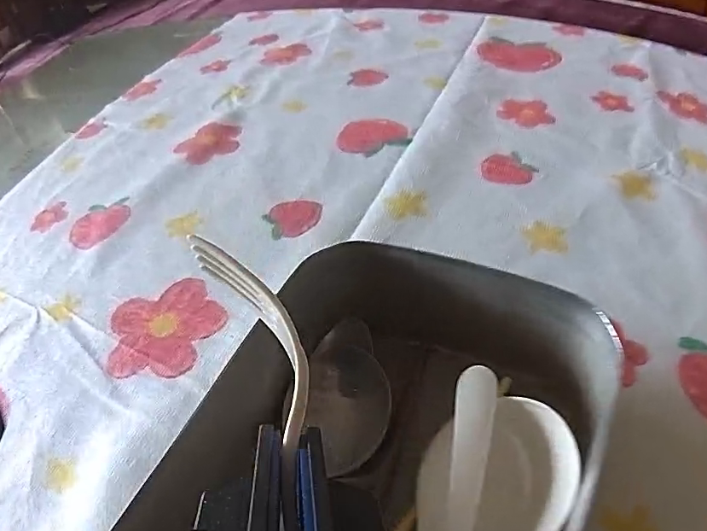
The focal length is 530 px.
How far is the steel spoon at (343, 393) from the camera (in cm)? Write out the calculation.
Physical size ≈ 5.1 cm
Edges: (322, 339), (370, 458)
Size in the image = √((370 − 322)² + (458 − 339)²) = 128 px
Depth = focal length × physical size ÷ size in the image = 530 × 5.1 ÷ 128 = 21.1 cm
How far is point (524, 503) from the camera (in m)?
0.152
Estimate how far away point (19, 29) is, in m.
1.342
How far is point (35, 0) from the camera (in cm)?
133.7
